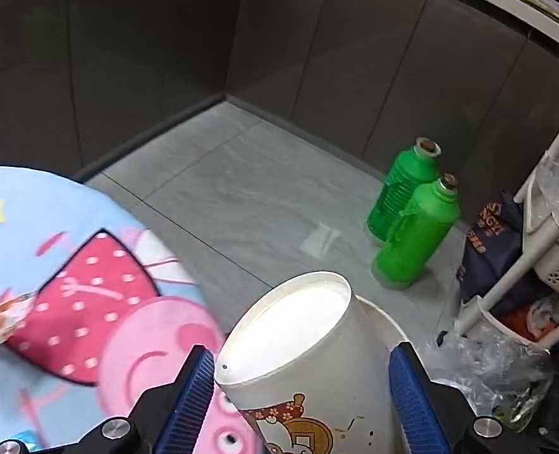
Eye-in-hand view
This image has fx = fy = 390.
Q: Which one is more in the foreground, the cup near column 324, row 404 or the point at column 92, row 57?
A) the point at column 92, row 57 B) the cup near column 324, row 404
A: B) the cup near column 324, row 404
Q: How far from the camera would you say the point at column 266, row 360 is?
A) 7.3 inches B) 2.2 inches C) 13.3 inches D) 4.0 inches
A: D) 4.0 inches
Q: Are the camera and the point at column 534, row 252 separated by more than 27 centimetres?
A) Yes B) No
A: A) Yes
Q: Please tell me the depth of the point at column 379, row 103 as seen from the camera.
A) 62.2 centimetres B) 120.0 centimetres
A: B) 120.0 centimetres
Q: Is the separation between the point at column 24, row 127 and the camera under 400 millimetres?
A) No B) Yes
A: A) No
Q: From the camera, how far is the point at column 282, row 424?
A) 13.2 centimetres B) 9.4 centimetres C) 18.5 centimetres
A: B) 9.4 centimetres
